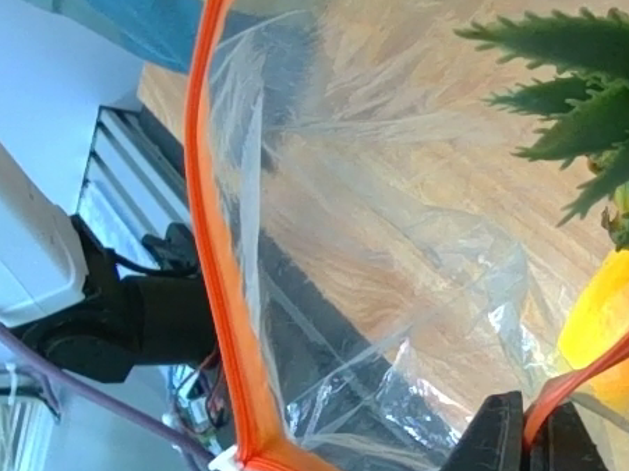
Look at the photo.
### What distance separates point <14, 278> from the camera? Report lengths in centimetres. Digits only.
54.2

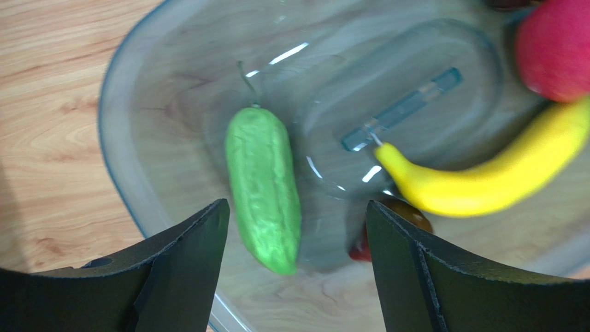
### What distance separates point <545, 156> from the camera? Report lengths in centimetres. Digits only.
20.1

